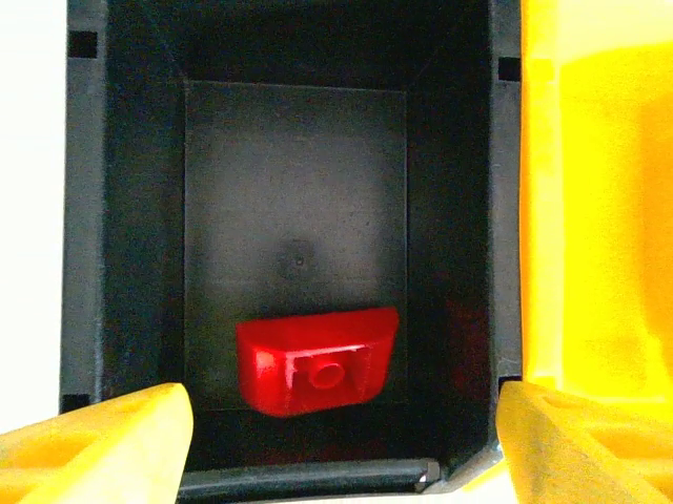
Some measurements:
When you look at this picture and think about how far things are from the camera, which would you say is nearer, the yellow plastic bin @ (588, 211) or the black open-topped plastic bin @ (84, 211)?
the black open-topped plastic bin
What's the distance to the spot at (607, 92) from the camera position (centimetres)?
18.5 cm
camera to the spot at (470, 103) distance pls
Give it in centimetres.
12.5 cm
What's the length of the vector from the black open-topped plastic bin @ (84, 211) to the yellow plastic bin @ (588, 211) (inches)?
8.1 in
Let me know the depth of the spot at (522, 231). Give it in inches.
4.5 in
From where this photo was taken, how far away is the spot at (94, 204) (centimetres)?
9.9 cm
